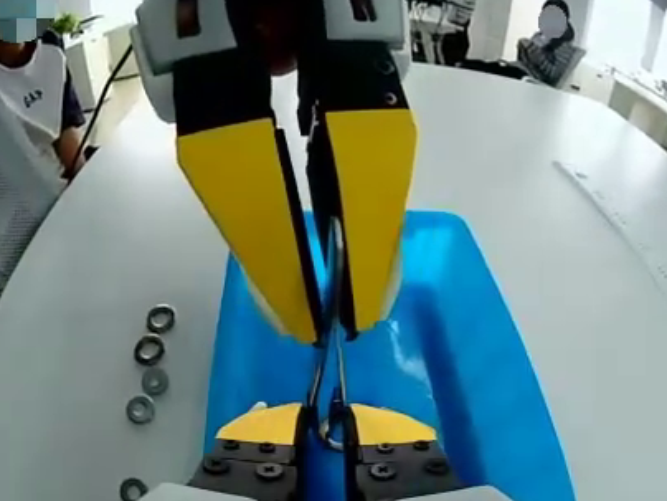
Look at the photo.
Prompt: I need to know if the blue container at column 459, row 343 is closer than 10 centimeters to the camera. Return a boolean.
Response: False

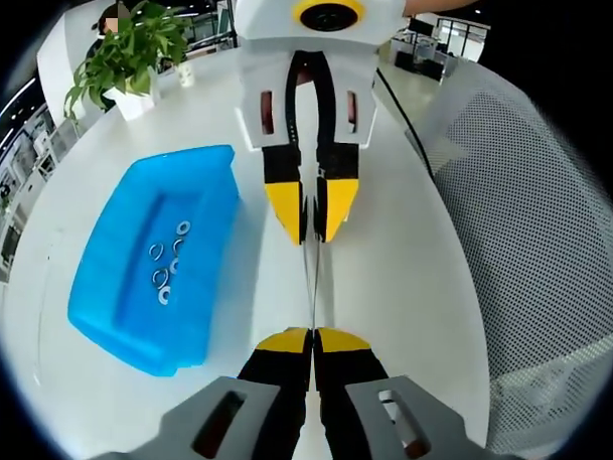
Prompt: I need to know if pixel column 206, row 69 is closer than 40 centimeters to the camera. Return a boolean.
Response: False

